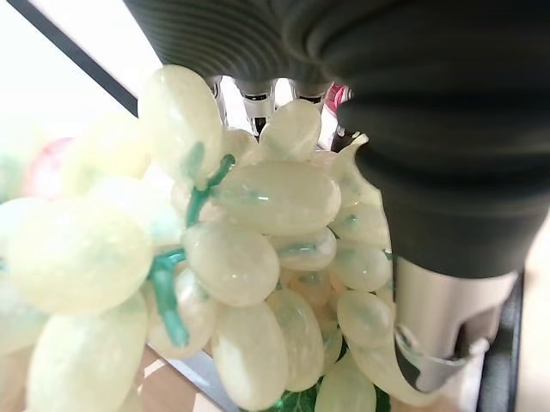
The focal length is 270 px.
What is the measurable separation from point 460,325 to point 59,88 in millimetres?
168

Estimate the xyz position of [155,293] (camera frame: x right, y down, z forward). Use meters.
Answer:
(-0.035, 0.020, 0.076)

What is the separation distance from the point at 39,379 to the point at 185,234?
44 millimetres

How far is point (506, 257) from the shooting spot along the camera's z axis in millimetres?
51

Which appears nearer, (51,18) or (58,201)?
(58,201)

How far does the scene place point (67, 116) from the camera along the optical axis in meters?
0.11

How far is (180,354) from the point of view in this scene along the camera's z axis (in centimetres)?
7.7

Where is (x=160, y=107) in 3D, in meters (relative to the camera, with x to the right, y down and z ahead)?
(-0.034, -0.033, 0.077)

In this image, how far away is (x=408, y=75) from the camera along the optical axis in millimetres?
45

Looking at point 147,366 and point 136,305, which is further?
point 147,366

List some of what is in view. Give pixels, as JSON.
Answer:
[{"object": "grapes", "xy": [250, 250]}]

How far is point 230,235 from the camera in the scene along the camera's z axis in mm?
76

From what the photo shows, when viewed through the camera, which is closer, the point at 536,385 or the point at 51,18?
the point at 536,385

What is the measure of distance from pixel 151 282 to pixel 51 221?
2.8 cm

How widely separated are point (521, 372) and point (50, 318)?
118 mm

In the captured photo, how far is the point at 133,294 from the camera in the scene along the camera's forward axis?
72 mm

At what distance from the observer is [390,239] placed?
0.07 metres

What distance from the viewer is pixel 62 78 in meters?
0.12
